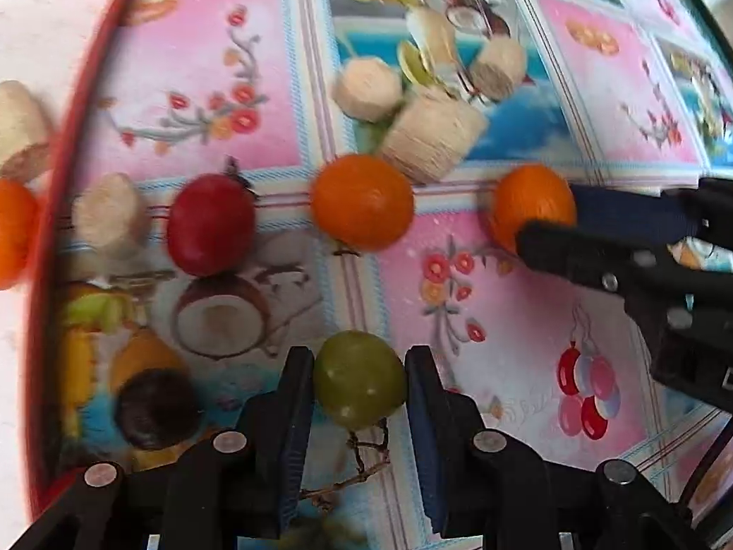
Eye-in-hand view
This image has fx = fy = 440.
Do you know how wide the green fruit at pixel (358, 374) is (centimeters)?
2.5 centimeters
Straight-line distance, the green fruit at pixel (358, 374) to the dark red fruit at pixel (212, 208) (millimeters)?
65 millimeters
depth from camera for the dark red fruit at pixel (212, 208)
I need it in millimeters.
127 millimeters
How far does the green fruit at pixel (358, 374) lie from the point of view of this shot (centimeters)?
11.3 centimeters
